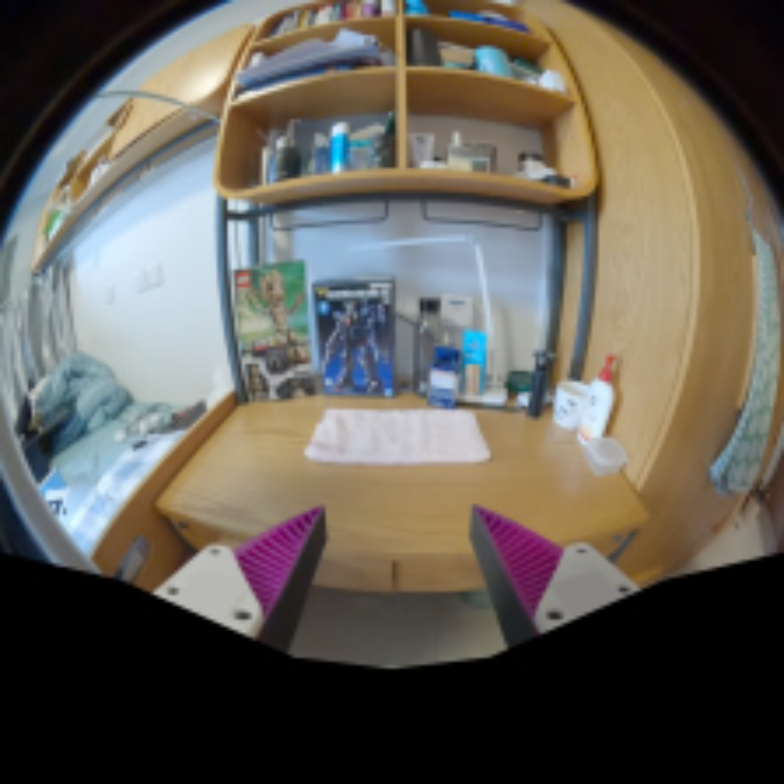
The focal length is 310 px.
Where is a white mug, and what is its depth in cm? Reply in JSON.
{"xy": [568, 397], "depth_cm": 61.3}
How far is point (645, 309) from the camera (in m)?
0.402
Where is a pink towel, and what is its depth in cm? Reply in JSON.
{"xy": [341, 435], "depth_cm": 63.6}
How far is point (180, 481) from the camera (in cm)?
48.5
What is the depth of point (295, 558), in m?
0.100
